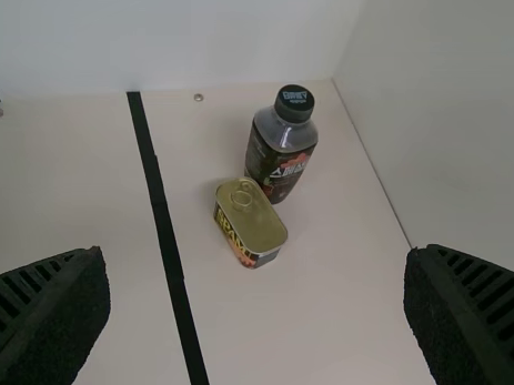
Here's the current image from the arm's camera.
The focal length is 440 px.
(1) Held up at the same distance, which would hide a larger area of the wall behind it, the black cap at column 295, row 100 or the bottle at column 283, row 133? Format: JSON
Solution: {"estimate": "the bottle"}
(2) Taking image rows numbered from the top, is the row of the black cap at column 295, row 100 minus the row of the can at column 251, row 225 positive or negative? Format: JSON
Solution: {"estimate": "negative"}
